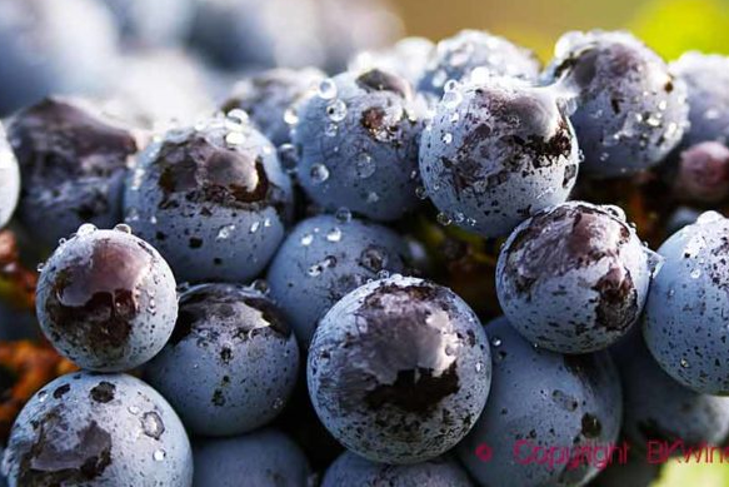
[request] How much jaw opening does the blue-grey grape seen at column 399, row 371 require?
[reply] 0.6 inches wide.
